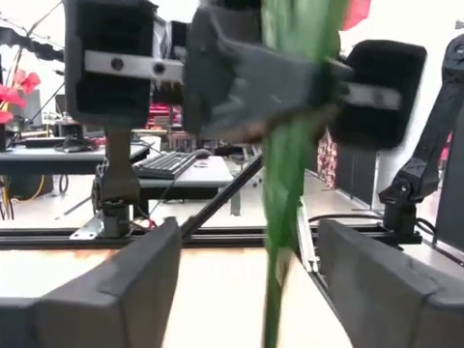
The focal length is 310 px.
Which way is the stem located at <282, 194> from the hand, and how far along each of the hand's axes?
0.4 in right, 0.5 in up and 0.1 in forward
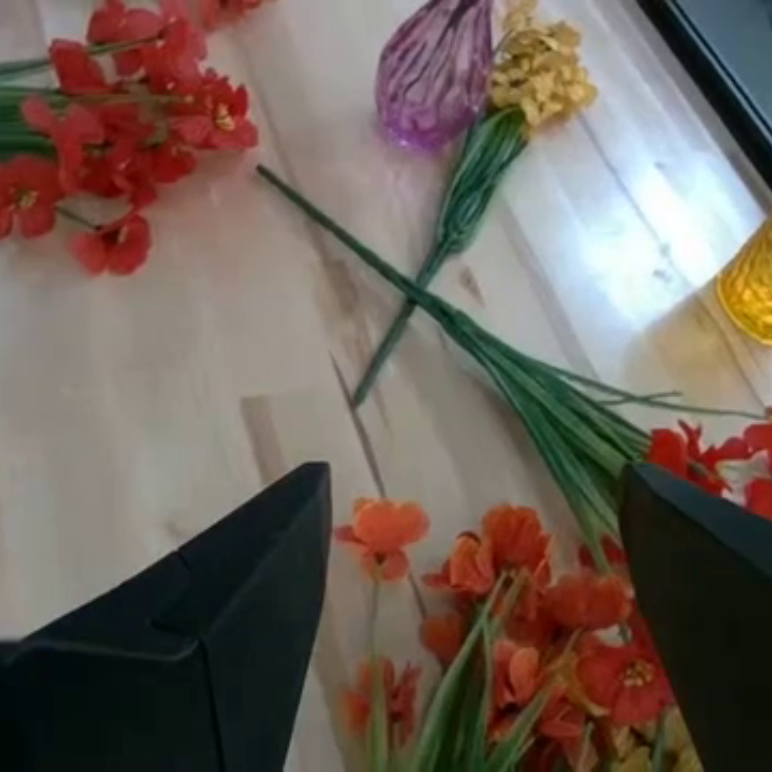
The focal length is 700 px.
Which way is the orange spray located at <528, 631> from the hand, and how far along each of the hand's axes?
Options: 0.9 in right, 4.2 in up and 3.7 in forward | 0.9 in left, 4.2 in down and 3.7 in forward | 0.9 in right, 4.2 in down and 3.7 in forward | 0.9 in left, 4.2 in up and 3.7 in forward
0.9 in right, 4.2 in down and 3.7 in forward
